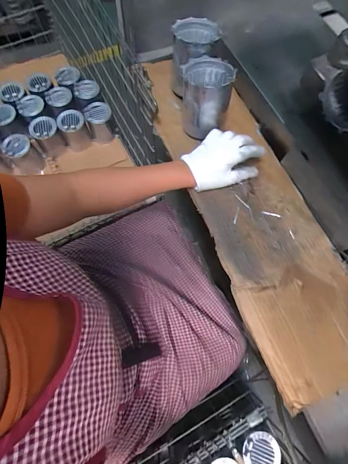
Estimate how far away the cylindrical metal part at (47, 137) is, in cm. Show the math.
Endpoints: (37, 117), (57, 157)
Actual size ≈ 15.4 cm
Size in pixels = √((57 − 37)² + (157 − 117)²) = 45 px
Focal length ≈ 280 px
Depth = focal length × actual size ÷ size in pixels = 280 × 15.4 ÷ 45 = 95.8 cm
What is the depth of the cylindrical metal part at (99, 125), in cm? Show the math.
Endpoints: (94, 101), (107, 143)
Actual size ≈ 15.4 cm
Size in pixels = √((107 − 94)² + (143 − 101)²) = 44 px
Depth = focal length × actual size ÷ size in pixels = 280 × 15.4 ÷ 44 = 98.0 cm
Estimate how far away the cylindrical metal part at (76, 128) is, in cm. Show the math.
Endpoints: (66, 110), (81, 151)
Actual size ≈ 15.2 cm
Size in pixels = √((81 − 66)² + (151 − 110)²) = 44 px
Depth = focal length × actual size ÷ size in pixels = 280 × 15.2 ÷ 44 = 96.7 cm
